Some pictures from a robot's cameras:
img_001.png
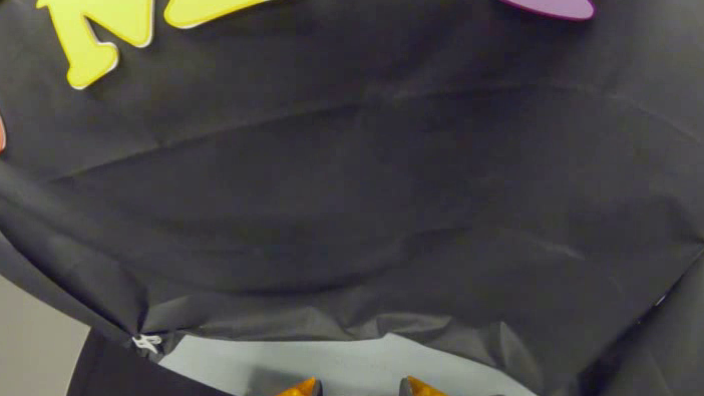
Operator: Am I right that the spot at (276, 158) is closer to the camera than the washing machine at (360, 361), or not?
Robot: Yes.
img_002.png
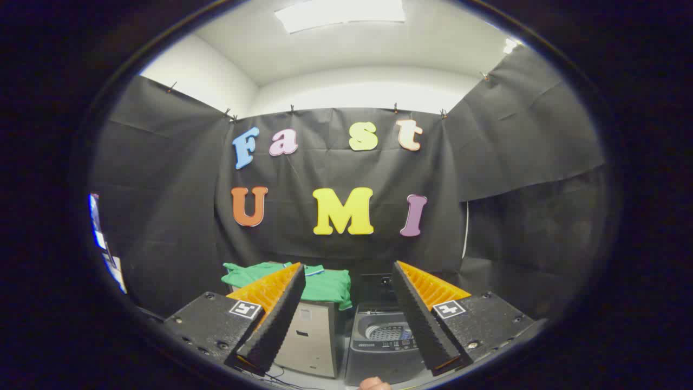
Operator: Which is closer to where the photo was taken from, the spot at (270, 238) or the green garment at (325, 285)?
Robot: green garment at (325, 285)
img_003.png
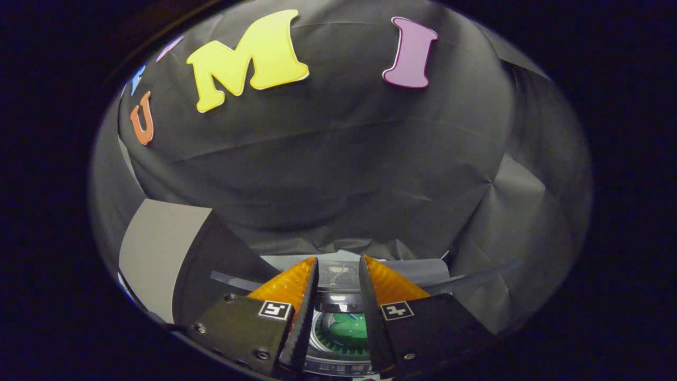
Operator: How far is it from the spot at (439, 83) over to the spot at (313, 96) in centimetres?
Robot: 35.2
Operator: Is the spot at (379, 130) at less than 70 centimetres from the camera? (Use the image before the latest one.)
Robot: No.
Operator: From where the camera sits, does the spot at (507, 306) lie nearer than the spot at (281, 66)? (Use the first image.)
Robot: No.
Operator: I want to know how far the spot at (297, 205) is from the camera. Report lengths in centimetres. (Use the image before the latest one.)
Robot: 110.8
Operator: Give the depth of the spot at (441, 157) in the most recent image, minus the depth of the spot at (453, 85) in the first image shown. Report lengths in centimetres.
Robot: 14.3
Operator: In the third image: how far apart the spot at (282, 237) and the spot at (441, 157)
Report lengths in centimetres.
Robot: 104.7
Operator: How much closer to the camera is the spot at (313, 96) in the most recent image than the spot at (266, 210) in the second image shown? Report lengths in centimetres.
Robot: 76.4
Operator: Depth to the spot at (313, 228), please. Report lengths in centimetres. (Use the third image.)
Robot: 95.0
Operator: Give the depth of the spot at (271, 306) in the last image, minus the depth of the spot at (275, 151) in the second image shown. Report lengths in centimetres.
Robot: -110.0
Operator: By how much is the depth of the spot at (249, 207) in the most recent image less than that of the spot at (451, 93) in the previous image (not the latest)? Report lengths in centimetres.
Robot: 48.9
